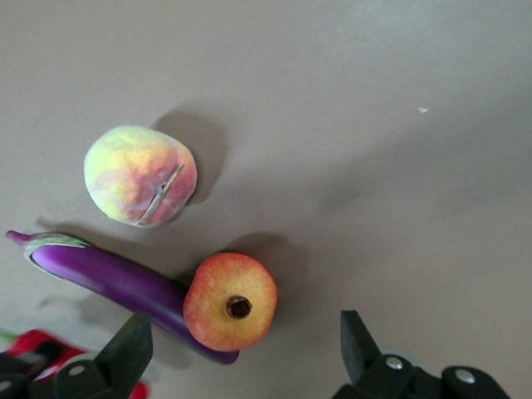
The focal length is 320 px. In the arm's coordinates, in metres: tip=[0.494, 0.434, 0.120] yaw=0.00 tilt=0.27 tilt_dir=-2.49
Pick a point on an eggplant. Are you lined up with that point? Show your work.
Eggplant: pixel (108, 274)
Where the gripper would land: (284, 232)
Gap right in the picture ~ -0.151 m
Gap up in the picture ~ -0.036 m
Picture right, in the arm's axes = (cos(yaw), sin(yaw)) = (cos(0.00), sin(0.00)) = (1.000, 0.000)
Picture up, in the arm's axes = (-sin(yaw), cos(yaw)) = (0.000, 1.000)
Move = gap right * picture right + gap up * picture up = -0.151 * (1.000, 0.000) + (-0.036) * (0.000, 1.000) = (-0.151, -0.036) m
New position = tip + move = (0.494, 0.434) + (-0.151, -0.036) = (0.343, 0.398) m
Length of the move = sqrt((-0.151)**2 + (-0.036)**2) = 0.155 m
Lined up (within 0.02 m)? 0.155 >= 0.02, so no
